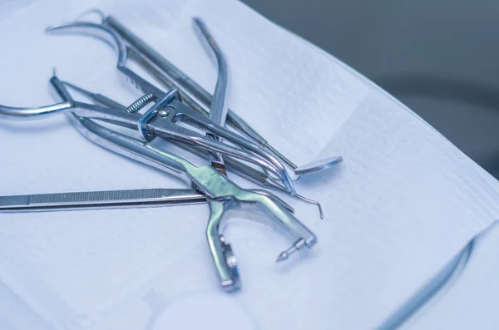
[request] What's the overall length of the metal spring coil at column 140, row 103? Reply in plain English.
[reply] Based on the photo, the length of the metal spring coil at column 140, row 103 is estimated at 1.8 centimetres.
[request] How wide does the metal spring coil at column 140, row 103 measure? Reply in plain English.
[reply] The metal spring coil at column 140, row 103 measures 0.5 centimetres across.
[request] Say how far the metal spring coil at column 140, row 103 is from the curved dental instrument at column 205, row 185. Reply in plain English.
[reply] The Euclidean distance from the metal spring coil at column 140, row 103 to the curved dental instrument at column 205, row 185 measures 6.9 centimetres.
